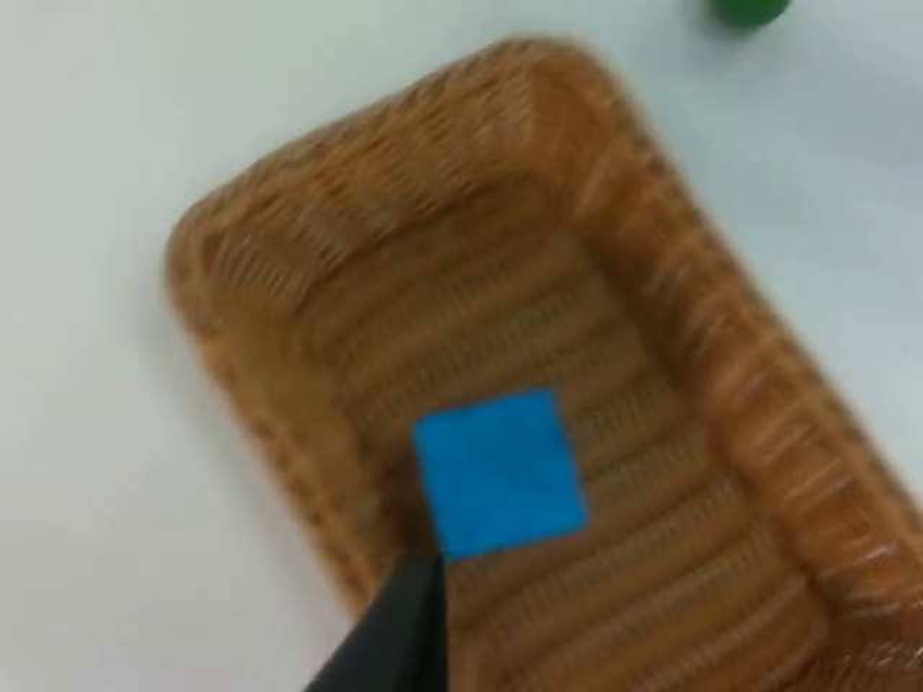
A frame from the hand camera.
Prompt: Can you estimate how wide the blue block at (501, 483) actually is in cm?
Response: 5.2 centimetres.

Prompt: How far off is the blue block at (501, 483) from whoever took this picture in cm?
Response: 30.5 centimetres.

